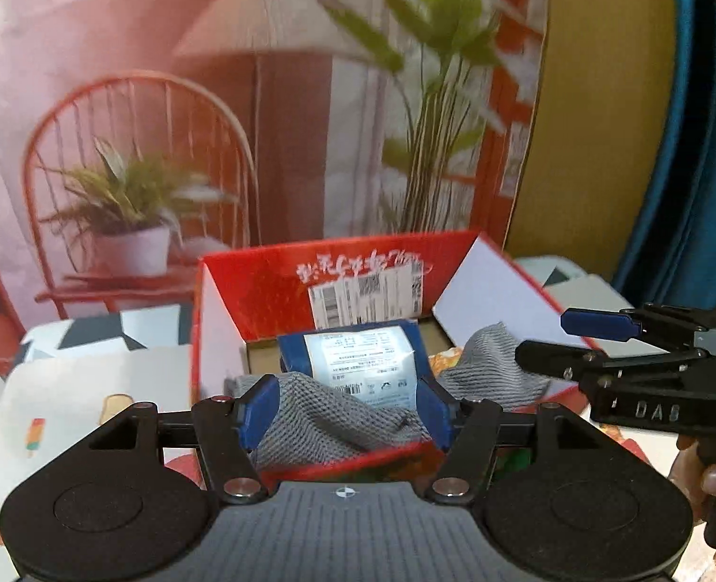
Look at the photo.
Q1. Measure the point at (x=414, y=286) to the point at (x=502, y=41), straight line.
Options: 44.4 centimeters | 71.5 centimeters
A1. 44.4 centimeters

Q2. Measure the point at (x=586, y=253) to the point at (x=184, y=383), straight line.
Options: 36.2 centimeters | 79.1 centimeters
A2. 79.1 centimeters

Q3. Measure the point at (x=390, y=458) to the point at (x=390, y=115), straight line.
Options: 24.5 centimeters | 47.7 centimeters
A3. 47.7 centimeters

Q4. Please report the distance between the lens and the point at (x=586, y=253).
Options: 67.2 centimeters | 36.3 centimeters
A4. 67.2 centimeters

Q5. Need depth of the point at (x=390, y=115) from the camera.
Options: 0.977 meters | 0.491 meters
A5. 0.491 meters

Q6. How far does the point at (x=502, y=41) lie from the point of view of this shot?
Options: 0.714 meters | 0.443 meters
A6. 0.443 meters

